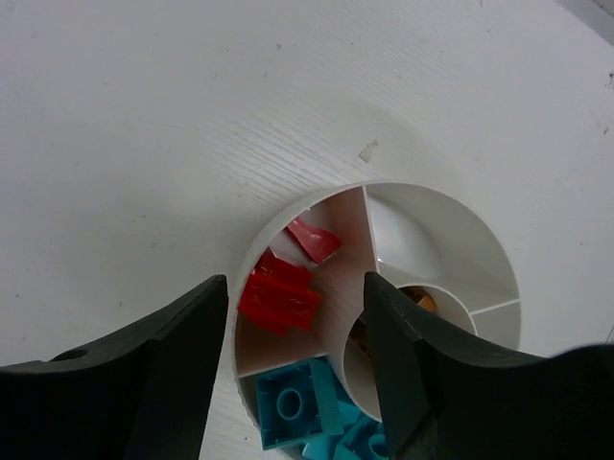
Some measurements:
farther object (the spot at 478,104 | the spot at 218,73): the spot at 478,104
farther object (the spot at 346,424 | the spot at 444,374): the spot at 346,424
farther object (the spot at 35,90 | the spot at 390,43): the spot at 390,43
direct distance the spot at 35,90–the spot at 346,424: 26.0 cm
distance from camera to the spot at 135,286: 24.7 cm
